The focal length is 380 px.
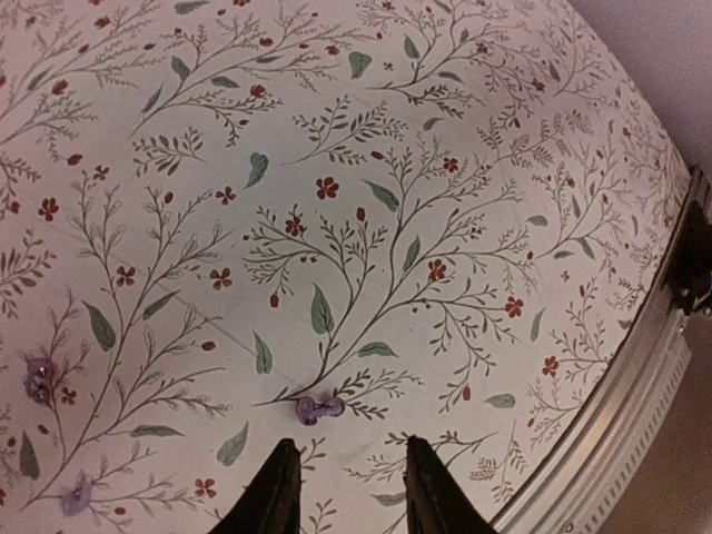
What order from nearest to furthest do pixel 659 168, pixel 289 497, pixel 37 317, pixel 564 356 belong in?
pixel 289 497
pixel 37 317
pixel 564 356
pixel 659 168

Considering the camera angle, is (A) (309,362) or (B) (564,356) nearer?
(A) (309,362)

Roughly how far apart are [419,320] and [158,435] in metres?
0.186

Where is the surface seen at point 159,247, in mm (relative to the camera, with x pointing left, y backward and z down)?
(121, -217, -9)

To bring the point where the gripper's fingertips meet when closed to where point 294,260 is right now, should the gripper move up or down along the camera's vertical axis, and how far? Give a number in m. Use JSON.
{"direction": "up", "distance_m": 0.052}

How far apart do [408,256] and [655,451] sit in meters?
0.378

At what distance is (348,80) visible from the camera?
0.281 metres

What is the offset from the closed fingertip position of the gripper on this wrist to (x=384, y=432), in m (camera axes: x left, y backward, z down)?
(-0.020, -0.137, 0.059)

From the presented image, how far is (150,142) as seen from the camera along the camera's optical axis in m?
0.228

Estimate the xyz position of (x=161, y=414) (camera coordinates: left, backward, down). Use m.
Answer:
(0.115, -0.197, 0.092)

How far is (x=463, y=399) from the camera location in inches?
9.84

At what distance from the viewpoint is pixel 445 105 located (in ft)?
0.992

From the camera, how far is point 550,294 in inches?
11.44

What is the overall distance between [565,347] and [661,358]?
17.5cm

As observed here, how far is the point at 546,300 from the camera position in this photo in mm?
288

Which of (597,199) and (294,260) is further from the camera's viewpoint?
(597,199)

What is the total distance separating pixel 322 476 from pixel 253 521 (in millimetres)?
180

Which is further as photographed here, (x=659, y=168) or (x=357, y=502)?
(x=659, y=168)

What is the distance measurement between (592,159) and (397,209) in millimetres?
255

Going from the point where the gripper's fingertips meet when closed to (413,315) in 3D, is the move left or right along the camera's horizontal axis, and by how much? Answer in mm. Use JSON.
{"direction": "right", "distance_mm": 41}

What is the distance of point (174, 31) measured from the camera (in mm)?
250

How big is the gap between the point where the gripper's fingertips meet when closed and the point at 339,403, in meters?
0.139

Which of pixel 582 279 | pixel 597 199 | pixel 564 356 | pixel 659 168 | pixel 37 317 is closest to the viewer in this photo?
pixel 37 317

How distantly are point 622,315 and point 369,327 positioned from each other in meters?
0.271

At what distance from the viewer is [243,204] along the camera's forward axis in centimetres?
23.8

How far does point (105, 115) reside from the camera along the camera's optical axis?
0.222 m

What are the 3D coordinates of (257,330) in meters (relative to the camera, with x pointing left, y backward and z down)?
(0.058, -0.224, 0.042)
